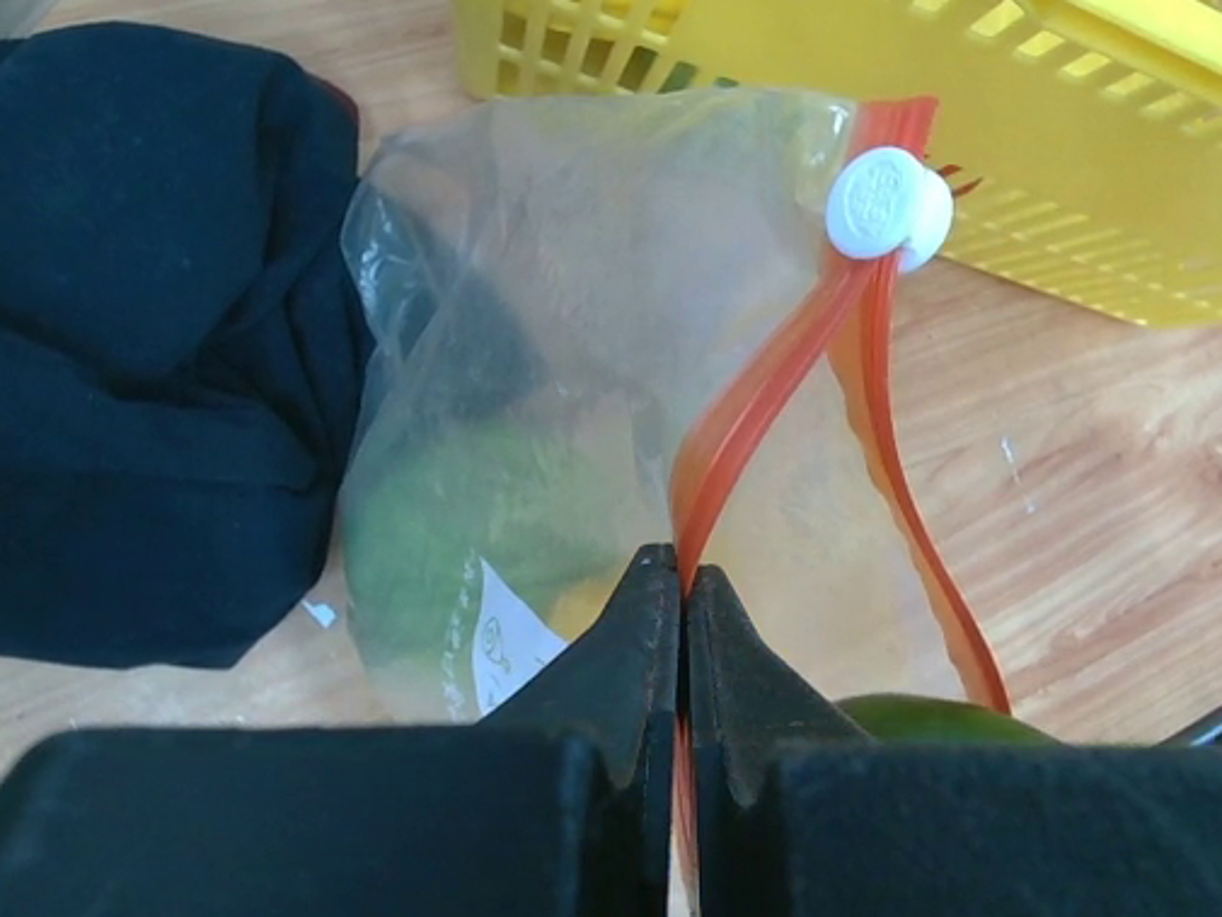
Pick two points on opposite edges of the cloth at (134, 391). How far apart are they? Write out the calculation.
True size ≈ 20.0 cm
Edge pixels: (134, 27), (134, 664)
Size in pixels = 664 - 27 = 637 px
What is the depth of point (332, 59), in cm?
38.3
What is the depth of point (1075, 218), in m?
0.35
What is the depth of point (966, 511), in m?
0.47
